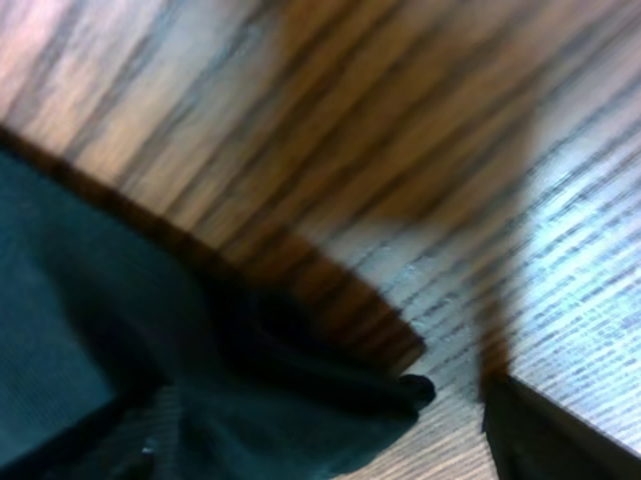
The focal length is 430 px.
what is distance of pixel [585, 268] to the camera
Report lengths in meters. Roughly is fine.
0.08 m or so.
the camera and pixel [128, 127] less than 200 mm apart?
Yes
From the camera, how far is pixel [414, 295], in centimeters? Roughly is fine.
8 cm or so.
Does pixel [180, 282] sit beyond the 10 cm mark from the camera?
No
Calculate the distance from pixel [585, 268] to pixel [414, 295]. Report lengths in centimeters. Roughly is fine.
My estimate is 3 cm.
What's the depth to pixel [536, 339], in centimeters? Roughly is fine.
Looks like 9 cm.
